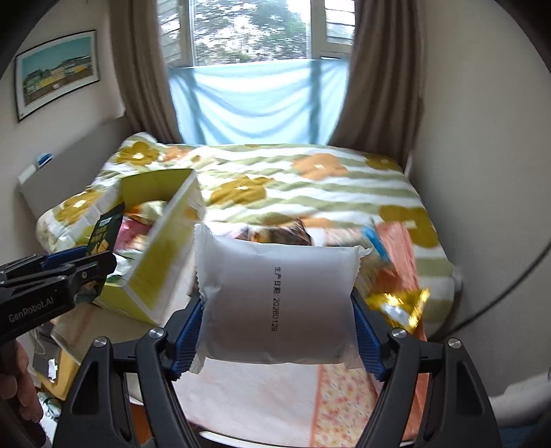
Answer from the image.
Operator: If you measured from the camera, how much farther would the point at x=376, y=385 be than the white pillow-shaped packet at x=276, y=303, in cm? Return JSON.
Robot: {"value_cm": 10.2}
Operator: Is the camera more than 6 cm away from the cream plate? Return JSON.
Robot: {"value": null}
Operator: Measure how far the box at x=162, y=255 and the point at x=181, y=322 are from each other. In cm, please. Return JSON.
Robot: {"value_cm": 24.0}
Operator: Not the pixel distance, the real one: how far is the point at x=187, y=232 from the point at x=198, y=78, in cm? Return JSON.
Robot: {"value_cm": 135.9}
